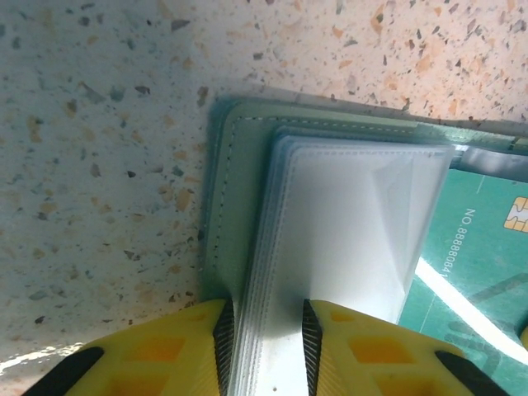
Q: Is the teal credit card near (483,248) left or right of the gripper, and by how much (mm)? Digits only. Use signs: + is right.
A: 73
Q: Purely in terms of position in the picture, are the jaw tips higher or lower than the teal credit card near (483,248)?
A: lower
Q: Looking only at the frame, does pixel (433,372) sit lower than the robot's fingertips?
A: yes
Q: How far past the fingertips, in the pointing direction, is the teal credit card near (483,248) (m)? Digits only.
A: 0.023
